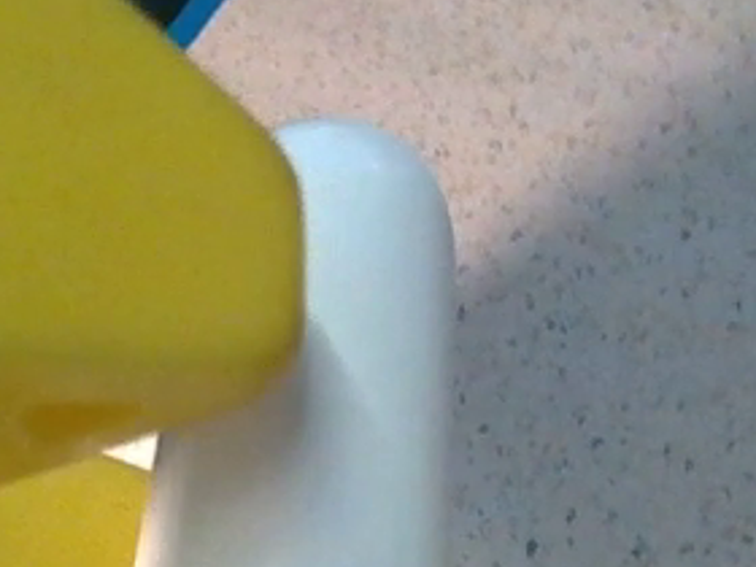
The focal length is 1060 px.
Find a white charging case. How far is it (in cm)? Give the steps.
Position in the image: (306, 549)
Edge pixels: (149, 495), (448, 516)
Size in the image = sqrt((448 - 149)^2 + (516 - 495)^2) = 300 px
Actual size ≈ 2.0 cm
Distance from the camera = focal length * actual size / size in the image = 1060 * 2.0 / 300 = 7.1 cm
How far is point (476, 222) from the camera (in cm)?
32.0
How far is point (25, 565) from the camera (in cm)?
12.7
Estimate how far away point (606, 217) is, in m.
0.283
